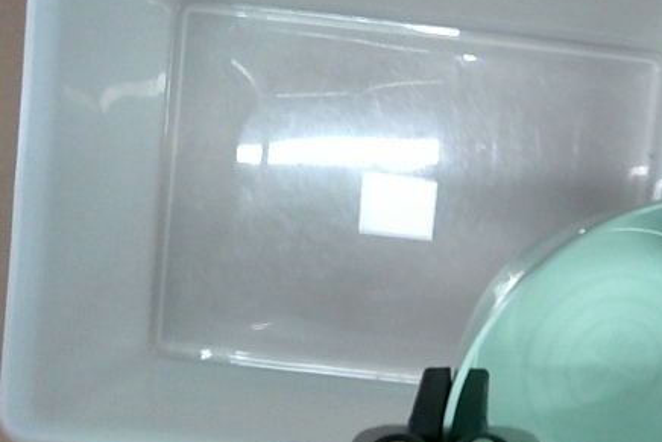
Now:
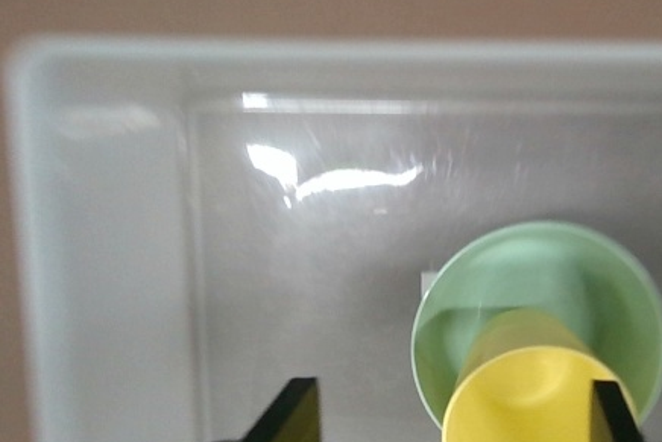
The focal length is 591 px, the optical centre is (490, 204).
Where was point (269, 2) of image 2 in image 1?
out of view
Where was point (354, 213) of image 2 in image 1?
[309, 111]
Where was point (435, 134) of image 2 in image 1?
[387, 49]
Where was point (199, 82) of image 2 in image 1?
out of view
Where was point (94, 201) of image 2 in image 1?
[78, 45]
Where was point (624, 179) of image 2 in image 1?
[551, 109]
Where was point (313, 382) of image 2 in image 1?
on the gripper
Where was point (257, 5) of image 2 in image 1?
out of view
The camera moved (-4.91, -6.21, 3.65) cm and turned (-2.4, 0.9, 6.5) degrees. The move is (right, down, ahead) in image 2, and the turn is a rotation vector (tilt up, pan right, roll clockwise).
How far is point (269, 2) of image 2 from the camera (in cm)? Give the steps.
Same point in image 1: out of view, so can't triangulate
Depth by eye ≈ 30.1 cm
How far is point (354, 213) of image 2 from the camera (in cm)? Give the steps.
Same point in image 1: (309, 111)
Lens distortion: small
With the camera's turn undone = (309, 111) rotated by (2.4, -0.9, -6.5) degrees = (287, 107)
Parallax in y = 107 - 213 = -106 px
Pixels from centre = 107 - 204 = -97 px
Depth = (focal length * move down - pixels from centre * move ahead) / parallax = (591 * (-6.21) - (-97) * 3.65) / (-106) = (-3670.11 - (-354.05)) / (-106) = -3316.06 / (-106) = 31.3 cm
